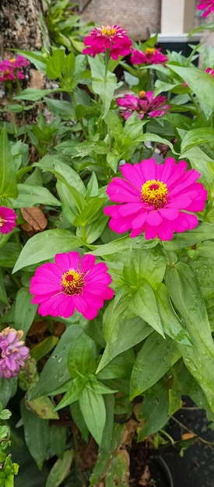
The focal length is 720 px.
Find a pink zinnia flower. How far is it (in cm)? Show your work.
Pixel: (156, 199)
Opposite edges: (104, 208), (206, 191)
Span in the image = sqrt((206 - 104)^2 + (208 - 191)^2) = 103 px
True span: about 6.9 cm
Depth = focal length * true span / span in the image = 720 * 6.9 / 103 = 48.2 cm
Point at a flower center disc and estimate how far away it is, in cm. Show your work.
Pixel: (154, 193)
Opposite edges: (147, 181), (162, 207)
Span in the image = sqrt((162 - 147)^2 + (207 - 181)^2) = 30 px
True span: about 2.0 cm
Depth = focal length * true span / span in the image = 720 * 2.0 / 30 = 48.0 cm
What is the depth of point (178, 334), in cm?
49.9
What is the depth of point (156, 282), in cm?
50.5
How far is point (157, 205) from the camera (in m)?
0.478
